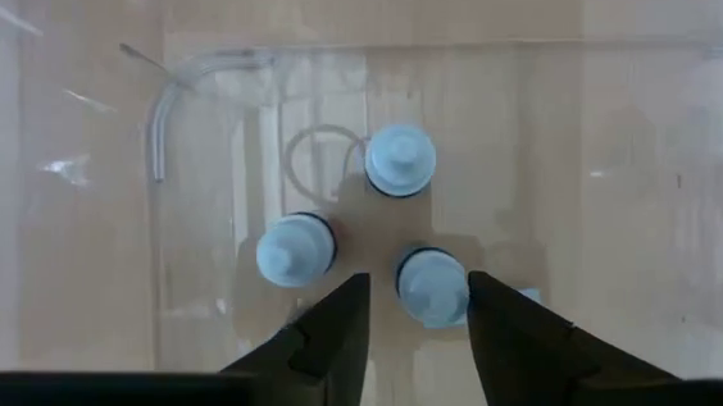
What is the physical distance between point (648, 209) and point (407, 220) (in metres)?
0.084

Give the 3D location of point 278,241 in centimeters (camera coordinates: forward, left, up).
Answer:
(9.6, 1.9, -0.9)

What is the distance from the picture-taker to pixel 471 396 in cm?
13.9

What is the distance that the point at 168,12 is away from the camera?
0.145 meters

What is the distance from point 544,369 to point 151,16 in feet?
0.516

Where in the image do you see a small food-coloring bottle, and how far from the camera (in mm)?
[432,286], 98 mm

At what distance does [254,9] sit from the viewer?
5.67 inches

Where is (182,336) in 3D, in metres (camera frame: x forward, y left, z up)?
(0.143, 0.061, -0.046)

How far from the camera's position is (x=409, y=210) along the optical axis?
0.141 m

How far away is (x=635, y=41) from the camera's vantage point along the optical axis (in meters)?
0.139

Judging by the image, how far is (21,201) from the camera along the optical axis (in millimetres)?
146

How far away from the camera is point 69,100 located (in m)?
0.146

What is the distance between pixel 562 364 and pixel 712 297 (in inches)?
4.82

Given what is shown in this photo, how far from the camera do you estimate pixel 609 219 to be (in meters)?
0.138

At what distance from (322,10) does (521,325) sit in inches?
4.73
